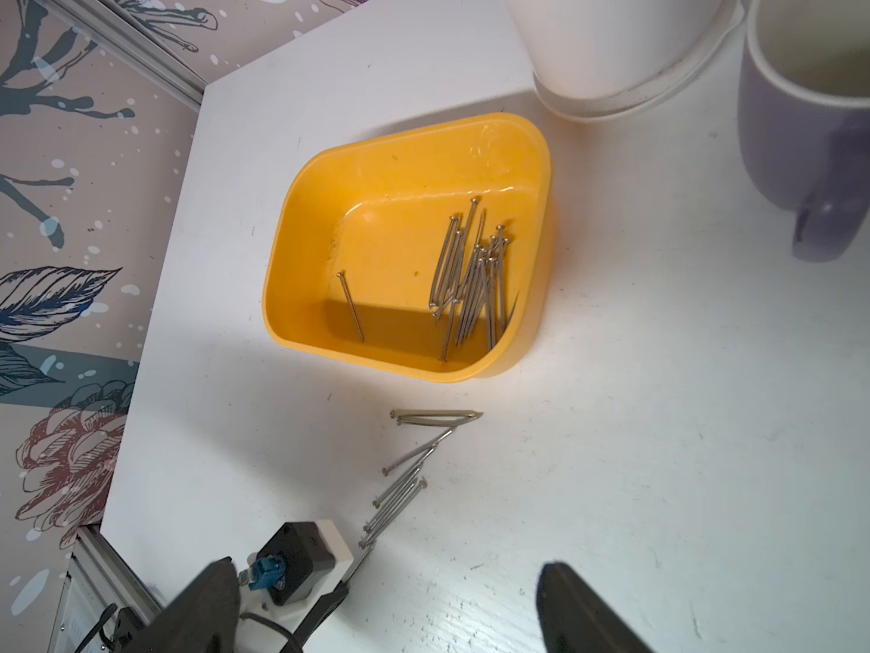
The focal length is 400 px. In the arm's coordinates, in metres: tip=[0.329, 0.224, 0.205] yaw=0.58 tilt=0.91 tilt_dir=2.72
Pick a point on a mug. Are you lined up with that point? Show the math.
Mug: at (831, 127)
Spot straight below the gripper: (568, 514)
Error right in the image ≈ 0.121 m
Error up in the image ≈ 0.134 m
Image right, in the arm's axes = (cos(yaw), sin(yaw)) = (cos(0.58), sin(0.58)) = (0.836, 0.548)
Image up, in the arm's axes = (-sin(yaw), cos(yaw)) = (-0.548, 0.836)
Move = error right × image right + error up × image up = 0.121 × (0.836, 0.548) + 0.134 × (-0.548, 0.836) = (0.028, 0.178) m
Goal = tip + move = (0.329, 0.224) + (0.028, 0.178) = (0.357, 0.402) m
Length of the move = √(0.028² + 0.178²) = 0.180 m
Lined up (within 0.02 m)? 0.180 ≥ 0.02, so no
